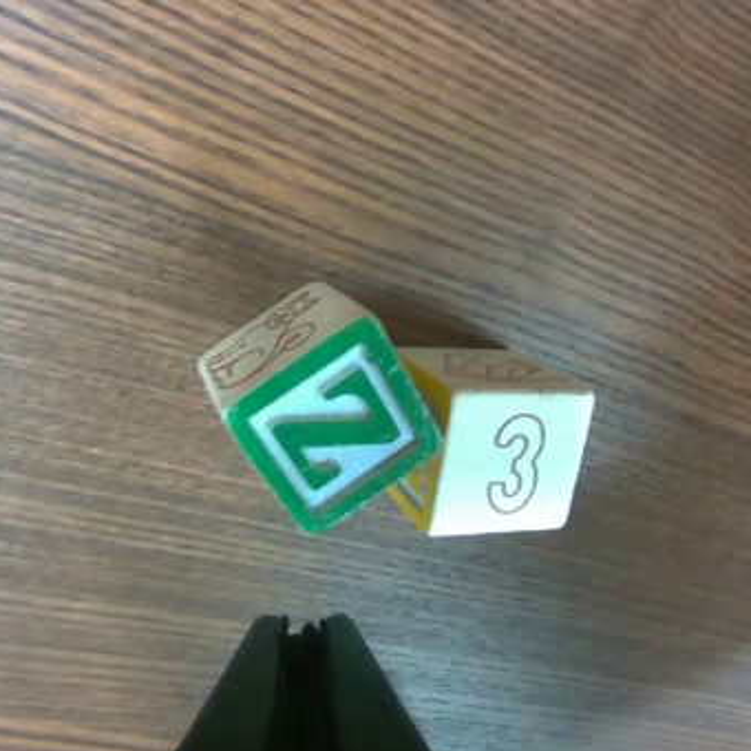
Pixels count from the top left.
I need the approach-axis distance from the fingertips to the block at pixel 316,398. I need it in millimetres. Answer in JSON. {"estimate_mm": 35}
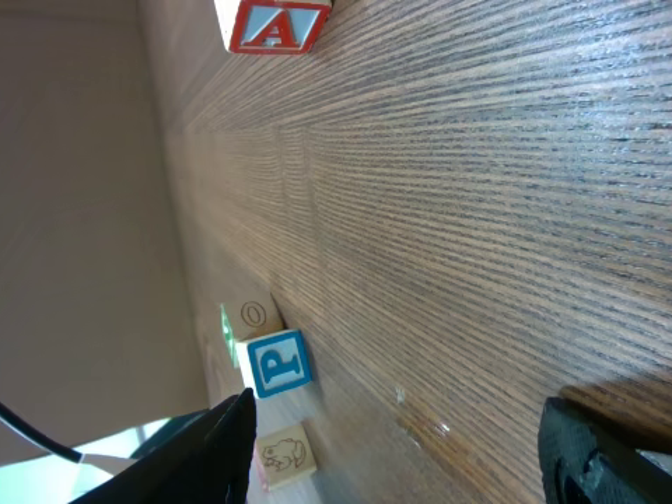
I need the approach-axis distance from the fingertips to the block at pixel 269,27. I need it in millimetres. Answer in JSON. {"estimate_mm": 91}
